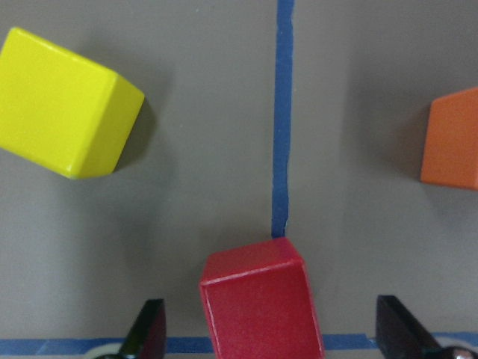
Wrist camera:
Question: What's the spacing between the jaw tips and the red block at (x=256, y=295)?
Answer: About 0.4 inches from the red block at (x=256, y=295).

